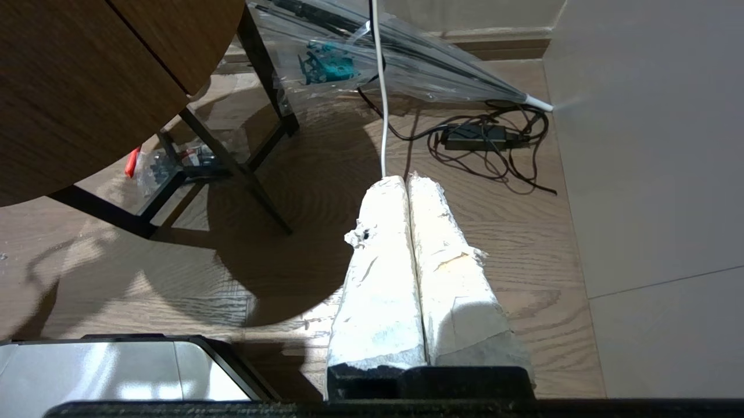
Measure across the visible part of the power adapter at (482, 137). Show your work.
Physical size: about 14.9 cm
Edges: (442, 137), (519, 137)
Apparent size = 519 - 442 = 77 px
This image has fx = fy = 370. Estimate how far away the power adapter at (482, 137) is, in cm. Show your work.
Depth = focal length * physical size / apparent size = 370 * 14.9 / 77 = 71.6 cm
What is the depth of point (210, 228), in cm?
71.0
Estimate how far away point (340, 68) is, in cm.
63.3
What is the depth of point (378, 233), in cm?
9.1
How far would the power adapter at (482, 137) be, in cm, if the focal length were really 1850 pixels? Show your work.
Depth = focal length * physical size / apparent size = 1850 * 14.9 / 77 = 358.0 cm
